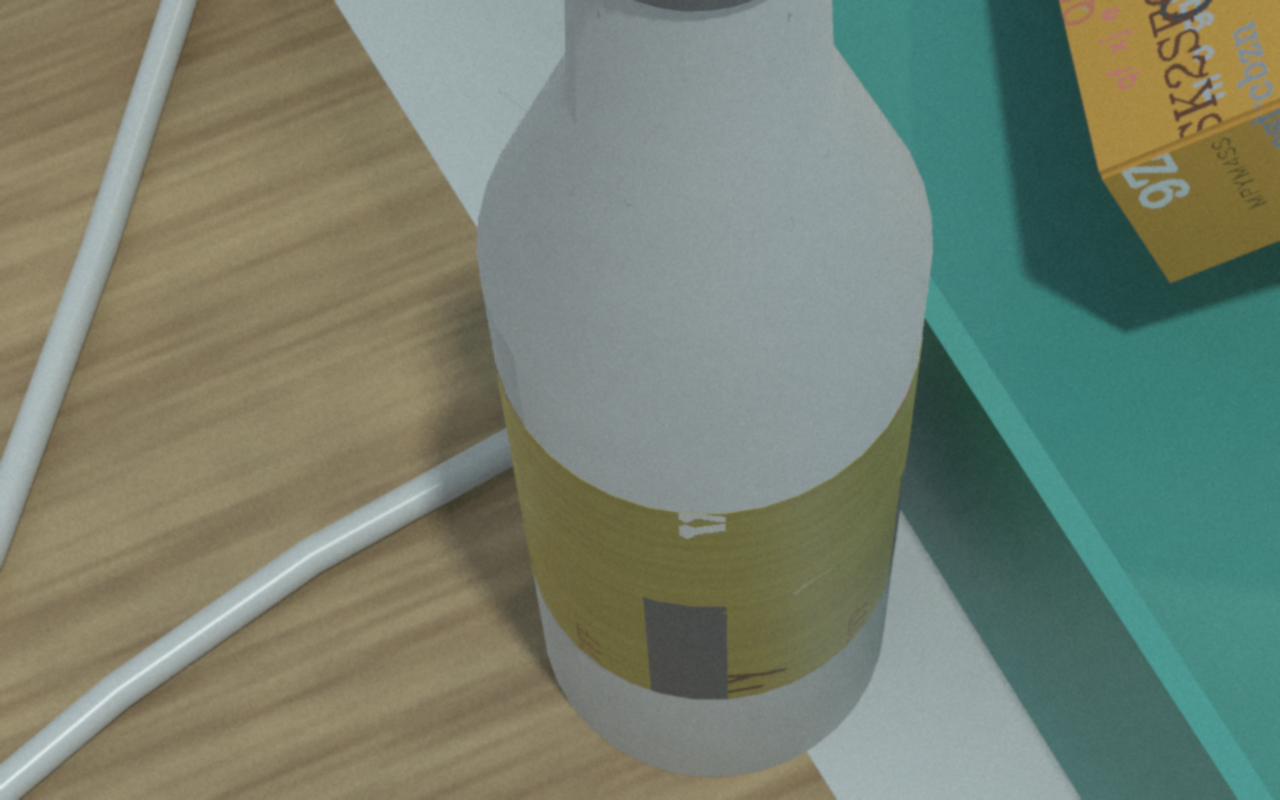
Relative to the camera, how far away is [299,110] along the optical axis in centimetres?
54.2

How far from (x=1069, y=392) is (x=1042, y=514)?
0.087 meters

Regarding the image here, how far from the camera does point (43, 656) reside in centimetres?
49.5

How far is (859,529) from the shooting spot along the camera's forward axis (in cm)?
40.6

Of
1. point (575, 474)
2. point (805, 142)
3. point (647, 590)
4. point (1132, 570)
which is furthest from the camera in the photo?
point (1132, 570)

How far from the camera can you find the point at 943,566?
492mm

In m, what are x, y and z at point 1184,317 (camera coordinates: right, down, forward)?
(0.099, -0.015, 0.513)

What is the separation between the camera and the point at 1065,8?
47.8 centimetres

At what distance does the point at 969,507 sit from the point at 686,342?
127 millimetres

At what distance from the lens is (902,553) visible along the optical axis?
0.498 m

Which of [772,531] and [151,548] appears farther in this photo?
[151,548]

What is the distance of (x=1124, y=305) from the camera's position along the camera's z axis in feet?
1.688

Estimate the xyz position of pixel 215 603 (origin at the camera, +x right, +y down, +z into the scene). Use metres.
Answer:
(-0.074, 0.036, 0.492)

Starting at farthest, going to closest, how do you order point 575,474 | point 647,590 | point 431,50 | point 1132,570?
point 431,50 > point 1132,570 > point 647,590 > point 575,474

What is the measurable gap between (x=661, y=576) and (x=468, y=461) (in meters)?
0.108

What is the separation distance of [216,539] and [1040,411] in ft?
0.491

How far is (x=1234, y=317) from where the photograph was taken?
1.682ft

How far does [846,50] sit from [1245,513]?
0.388 ft

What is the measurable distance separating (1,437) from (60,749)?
0.211ft

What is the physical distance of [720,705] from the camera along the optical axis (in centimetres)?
44.8

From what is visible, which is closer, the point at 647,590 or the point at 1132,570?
the point at 647,590

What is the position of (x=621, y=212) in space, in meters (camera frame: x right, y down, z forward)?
(-0.002, -0.022, 0.333)
